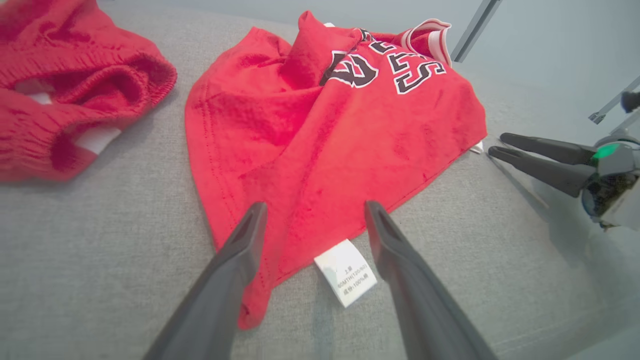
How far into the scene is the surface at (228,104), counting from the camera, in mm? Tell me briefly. 182 millimetres.
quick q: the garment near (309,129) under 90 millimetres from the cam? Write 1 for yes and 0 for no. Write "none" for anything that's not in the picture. 0
